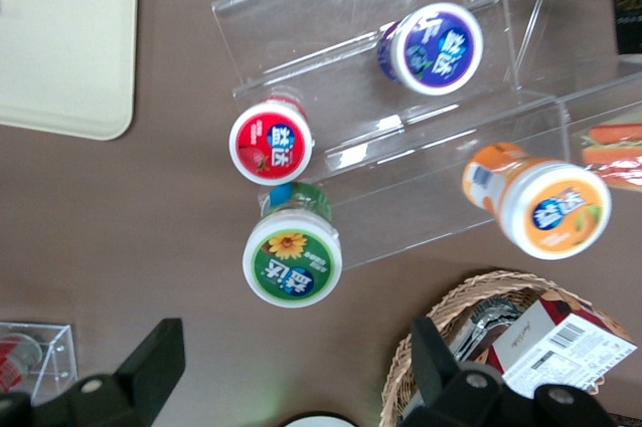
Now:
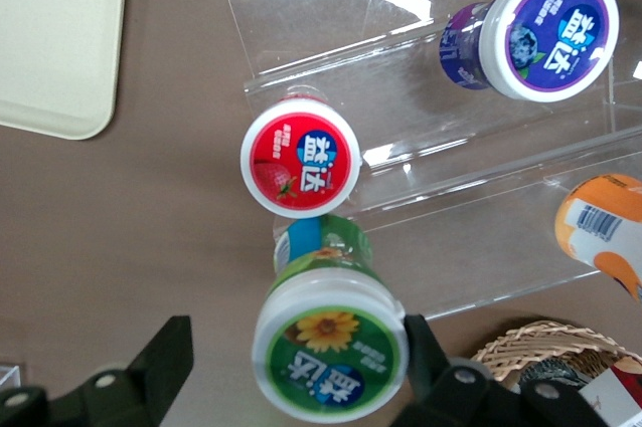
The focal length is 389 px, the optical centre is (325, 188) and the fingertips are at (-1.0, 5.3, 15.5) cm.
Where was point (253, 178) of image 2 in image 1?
[238, 159]
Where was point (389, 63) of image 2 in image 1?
[345, 66]
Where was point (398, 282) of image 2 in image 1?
[352, 231]
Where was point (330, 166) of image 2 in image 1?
[291, 147]
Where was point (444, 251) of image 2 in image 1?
[383, 206]
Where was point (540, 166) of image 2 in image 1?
[451, 139]
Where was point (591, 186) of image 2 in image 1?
[482, 152]
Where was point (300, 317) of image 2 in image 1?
[270, 237]
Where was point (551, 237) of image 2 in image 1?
[462, 191]
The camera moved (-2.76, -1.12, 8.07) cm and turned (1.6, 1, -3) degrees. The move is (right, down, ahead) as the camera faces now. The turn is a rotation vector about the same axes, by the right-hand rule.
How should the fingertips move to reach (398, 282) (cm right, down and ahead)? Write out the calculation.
Match in image 1: (352, 231)
Lens distortion: small
Without the rotation = (352, 231) rotated by (-1.6, -1, 3) degrees = (343, 243)
Shift in x = 343 - 398 = -55 px
Pixels from centre = 343 - 325 = 18 px
Depth = (focal length * move right - pixels from centre * move ahead) / shift = (389 * (-2.76) - 18 * 8.07) / (-55) = (-1073.64 - 145.26) / (-55) = -1218.9 / (-55) = 22.2 cm
Right of the camera = (x - centre x) * depth / focal length = (398 - 325) * 22.2 / 389 = 4.2 cm
Down from the camera = (y - centre y) * depth / focal length = (282 - 188) * 22.2 / 389 = 5.4 cm
Offset = (right, down, depth) - fingertips = (4.2, 5.4, 22.2) - (-1.0, 5.3, 15.5) = (5.2, 0.1, 6.7) cm
Between the fingers? no
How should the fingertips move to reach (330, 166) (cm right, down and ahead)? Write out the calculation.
Match in image 1: (291, 147)
Lens distortion: small
Without the rotation = (291, 147) rotated by (-1.6, -1, 3) degrees = (286, 156)
Shift in x = 286 - 330 = -44 px
Pixels from centre = 286 - 325 = -39 px
Depth = (focal length * move right - pixels from centre * move ahead) / shift = (389 * (-2.76) - (-39) * 8.07) / (-44) = (-1073.64 - (-314.73)) / (-44) = -758.91 / (-44) = 17.2 cm
Right of the camera = (x - centre x) * depth / focal length = (330 - 325) * 17.2 / 389 = 0.2 cm
Down from the camera = (y - centre y) * depth / focal length = (166 - 188) * 17.2 / 389 = -1.0 cm
Offset = (right, down, depth) - fingertips = (0.2, -1.0, 17.2) - (-1.0, 5.3, 15.5) = (1.2, -6.3, 1.7) cm
Between the fingers? no
